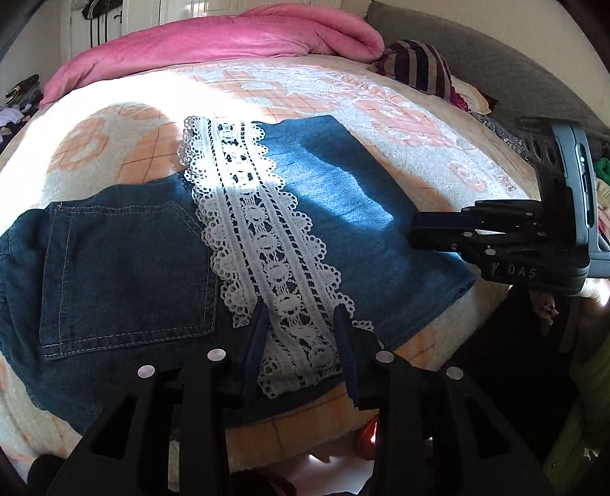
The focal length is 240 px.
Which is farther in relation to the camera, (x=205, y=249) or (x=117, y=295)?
(x=205, y=249)

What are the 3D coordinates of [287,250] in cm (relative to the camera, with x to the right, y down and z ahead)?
(-1.0, 0.2, 14.3)

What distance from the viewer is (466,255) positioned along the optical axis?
143 millimetres

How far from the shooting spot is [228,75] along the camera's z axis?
1.350ft

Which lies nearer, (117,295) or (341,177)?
(117,295)

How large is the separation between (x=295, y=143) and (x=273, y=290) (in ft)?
0.482

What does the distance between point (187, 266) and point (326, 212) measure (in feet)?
0.330

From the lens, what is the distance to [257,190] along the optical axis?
6.26 inches

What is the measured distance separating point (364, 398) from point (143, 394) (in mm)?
70

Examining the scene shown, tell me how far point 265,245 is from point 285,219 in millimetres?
24

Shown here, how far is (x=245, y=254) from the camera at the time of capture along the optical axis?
134 mm

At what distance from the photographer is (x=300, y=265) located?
14.0 centimetres

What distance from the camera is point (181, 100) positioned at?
0.297m

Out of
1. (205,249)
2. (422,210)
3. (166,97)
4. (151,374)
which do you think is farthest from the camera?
(166,97)

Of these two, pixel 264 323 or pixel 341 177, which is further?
pixel 341 177

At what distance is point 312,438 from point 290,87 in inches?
20.00

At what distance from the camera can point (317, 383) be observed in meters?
0.113

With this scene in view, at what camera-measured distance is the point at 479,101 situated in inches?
33.68

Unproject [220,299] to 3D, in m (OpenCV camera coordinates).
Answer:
(-0.045, 0.027, 0.120)

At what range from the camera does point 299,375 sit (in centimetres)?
10.8

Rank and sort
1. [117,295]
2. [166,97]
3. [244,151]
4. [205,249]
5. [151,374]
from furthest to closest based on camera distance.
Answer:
[166,97], [244,151], [205,249], [117,295], [151,374]

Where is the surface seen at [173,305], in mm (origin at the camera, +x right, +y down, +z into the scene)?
(-69, 30, 110)

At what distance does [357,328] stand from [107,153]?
307mm
